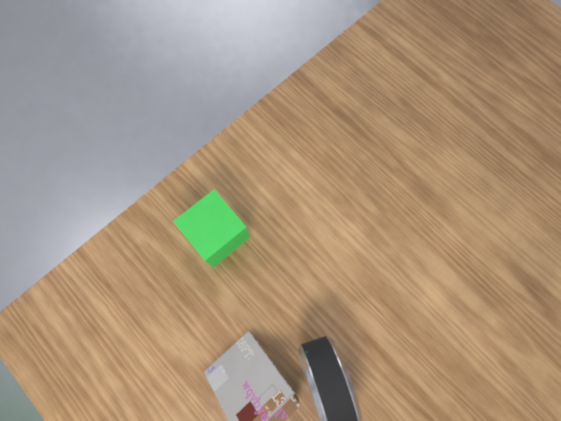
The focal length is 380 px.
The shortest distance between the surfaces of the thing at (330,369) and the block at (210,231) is 12.2 cm.
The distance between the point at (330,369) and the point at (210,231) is 17.3 cm.
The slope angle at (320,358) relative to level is 43°.
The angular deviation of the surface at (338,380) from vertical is 78°.
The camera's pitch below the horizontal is 74°.
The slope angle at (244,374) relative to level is 40°.
